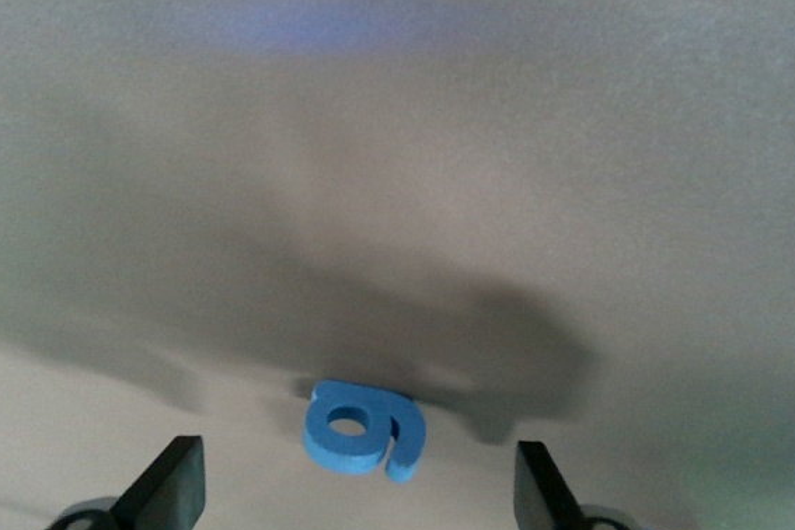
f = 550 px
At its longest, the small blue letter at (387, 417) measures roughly 3.2 cm.
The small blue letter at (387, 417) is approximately 2.3 cm in width.
